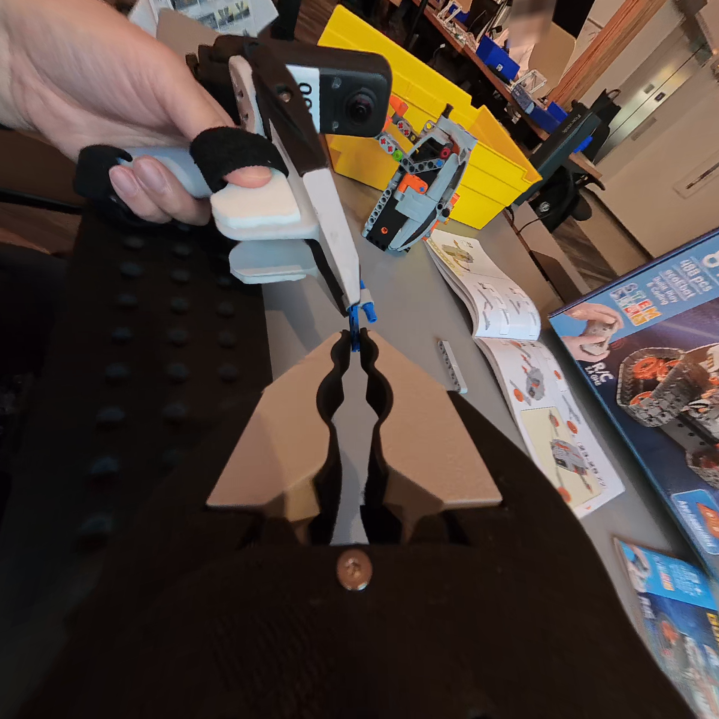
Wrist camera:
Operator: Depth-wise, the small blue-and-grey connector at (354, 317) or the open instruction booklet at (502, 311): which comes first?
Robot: small blue-and-grey connector
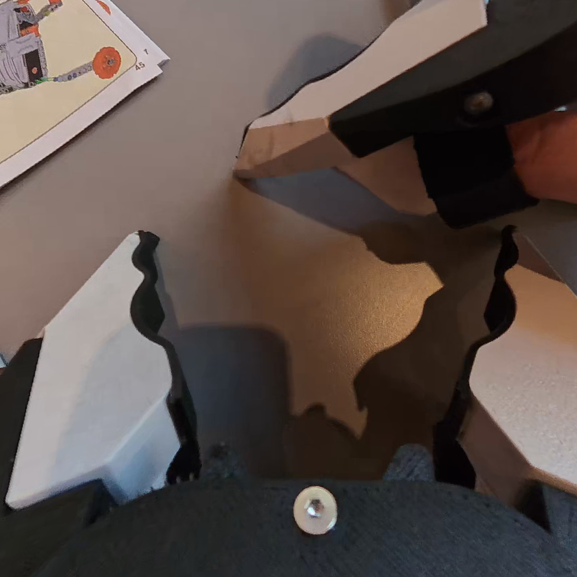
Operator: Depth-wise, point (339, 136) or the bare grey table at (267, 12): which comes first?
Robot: point (339, 136)
